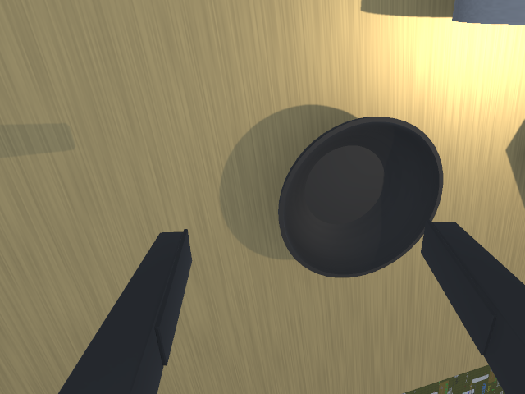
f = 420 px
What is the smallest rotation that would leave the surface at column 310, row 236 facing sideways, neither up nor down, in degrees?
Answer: 47 deg.
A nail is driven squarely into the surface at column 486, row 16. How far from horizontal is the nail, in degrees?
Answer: 20 deg.
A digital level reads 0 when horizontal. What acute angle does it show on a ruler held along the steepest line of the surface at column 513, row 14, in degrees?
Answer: 50 deg.
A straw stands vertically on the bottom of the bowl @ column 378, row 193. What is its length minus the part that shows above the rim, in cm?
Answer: 2.2 cm.
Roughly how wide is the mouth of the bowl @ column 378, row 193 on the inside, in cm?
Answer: 8.3 cm.
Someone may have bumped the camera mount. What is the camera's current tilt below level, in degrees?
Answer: 61 deg.
